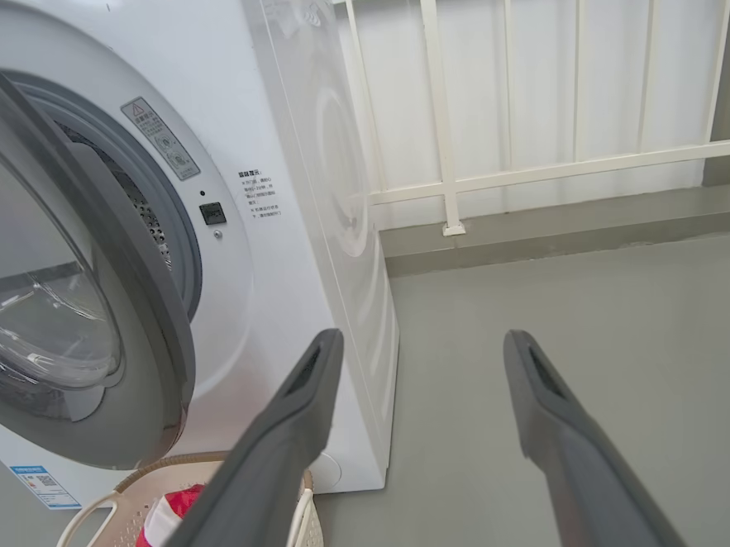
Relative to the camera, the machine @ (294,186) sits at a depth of 0.418 m.
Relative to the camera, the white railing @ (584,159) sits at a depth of 1.297 m.
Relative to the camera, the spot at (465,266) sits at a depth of 1.317 m.
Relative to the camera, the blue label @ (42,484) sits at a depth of 0.681 m.
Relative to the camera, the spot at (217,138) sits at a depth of 0.402 m.
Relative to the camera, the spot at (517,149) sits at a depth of 1.319 m.
